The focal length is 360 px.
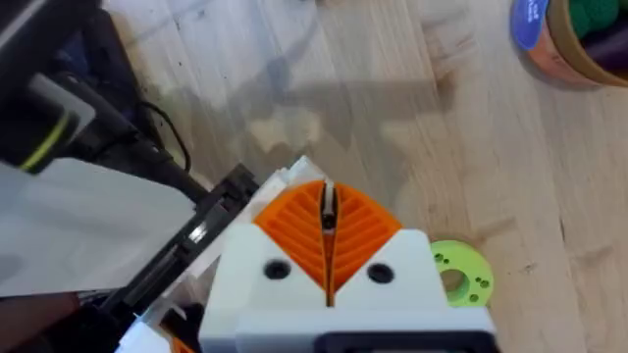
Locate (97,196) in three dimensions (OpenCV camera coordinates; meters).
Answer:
(-0.088, 0.010, 0.143)

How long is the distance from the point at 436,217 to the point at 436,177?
0.142 feet

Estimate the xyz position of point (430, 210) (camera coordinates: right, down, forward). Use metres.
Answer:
(0.119, 0.041, 0.383)

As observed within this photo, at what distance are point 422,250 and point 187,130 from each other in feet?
0.991

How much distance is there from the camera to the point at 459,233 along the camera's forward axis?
386mm

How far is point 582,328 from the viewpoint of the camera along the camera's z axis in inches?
15.90

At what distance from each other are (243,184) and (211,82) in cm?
20.2

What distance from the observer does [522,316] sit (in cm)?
40.4

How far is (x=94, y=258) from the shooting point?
16.4cm

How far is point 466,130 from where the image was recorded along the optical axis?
1.192 feet

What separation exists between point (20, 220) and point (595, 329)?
0.526m

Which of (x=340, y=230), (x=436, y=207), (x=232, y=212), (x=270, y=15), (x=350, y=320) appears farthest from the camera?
(x=436, y=207)

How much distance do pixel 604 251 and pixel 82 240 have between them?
47.1 centimetres

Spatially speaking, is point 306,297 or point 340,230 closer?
point 306,297

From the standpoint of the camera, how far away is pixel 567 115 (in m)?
0.356

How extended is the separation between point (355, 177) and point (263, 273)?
0.831ft

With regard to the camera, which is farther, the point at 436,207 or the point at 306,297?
the point at 436,207

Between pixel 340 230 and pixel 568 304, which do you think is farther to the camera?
pixel 568 304

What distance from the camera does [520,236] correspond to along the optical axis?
1.258 feet

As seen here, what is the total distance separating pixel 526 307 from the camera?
1.316 ft

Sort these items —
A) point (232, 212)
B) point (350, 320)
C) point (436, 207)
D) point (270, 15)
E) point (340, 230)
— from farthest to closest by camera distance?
point (436, 207)
point (270, 15)
point (232, 212)
point (340, 230)
point (350, 320)

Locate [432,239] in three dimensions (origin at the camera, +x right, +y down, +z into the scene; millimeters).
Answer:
(124, 74, 390)

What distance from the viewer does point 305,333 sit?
3.99 inches
